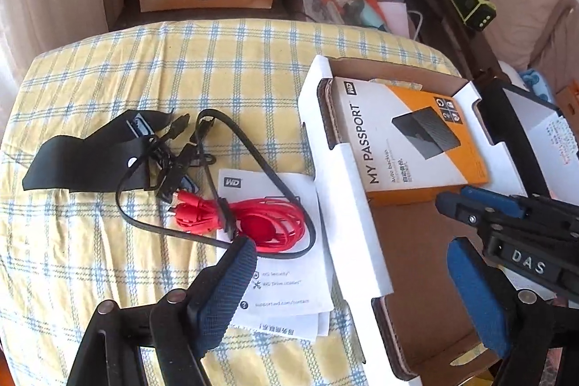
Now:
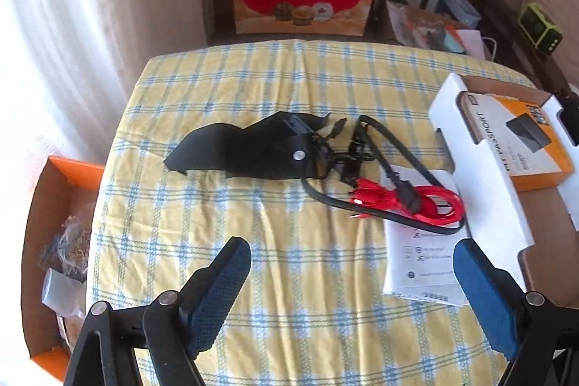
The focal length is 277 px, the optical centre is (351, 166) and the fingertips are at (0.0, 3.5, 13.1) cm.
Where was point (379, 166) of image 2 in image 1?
[217, 172]
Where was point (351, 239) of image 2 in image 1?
[184, 258]
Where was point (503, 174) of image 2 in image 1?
[356, 195]
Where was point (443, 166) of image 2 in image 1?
[304, 167]
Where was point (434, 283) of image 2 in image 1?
[273, 315]
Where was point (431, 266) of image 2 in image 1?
[271, 294]
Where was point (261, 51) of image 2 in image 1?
[126, 39]
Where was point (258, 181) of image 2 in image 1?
[99, 194]
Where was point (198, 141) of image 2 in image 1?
[42, 158]
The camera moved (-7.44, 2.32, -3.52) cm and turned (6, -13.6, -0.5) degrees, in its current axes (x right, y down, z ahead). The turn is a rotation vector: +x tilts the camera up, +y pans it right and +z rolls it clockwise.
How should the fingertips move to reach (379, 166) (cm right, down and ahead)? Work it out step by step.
Match in image 1: (217, 172)
Lens distortion: too large to triangulate
Estimated depth ≈ 23.8 cm
Right of the camera = (x − centre x) × depth ÷ focal length = (379 − 351) × 23.8 ÷ 277 = 2.4 cm
Down from the camera = (y − centre y) × depth ÷ focal length = (166 − 166) × 23.8 ÷ 277 = 0.0 cm
From the fingertips = (right, down, depth) − fingertips = (2.4, 0.0, 23.8) − (0.0, 3.5, 13.1) = (2.4, -3.5, 10.7) cm
Is that point where the fingertips would close? no
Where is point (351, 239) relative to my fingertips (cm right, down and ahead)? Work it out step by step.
Match in image 1: (184, 258)
Lens distortion: too large to triangulate
Estimated depth ≈ 20.3 cm
Right of the camera ≈ 0.0 cm
Down from the camera ≈ 5.5 cm
From the fingertips = (right, down, depth) − fingertips = (0.0, 5.5, 20.3) − (0.0, 3.5, 13.1) = (0.0, 2.0, 7.2) cm
Is that point where the fingertips would close? no
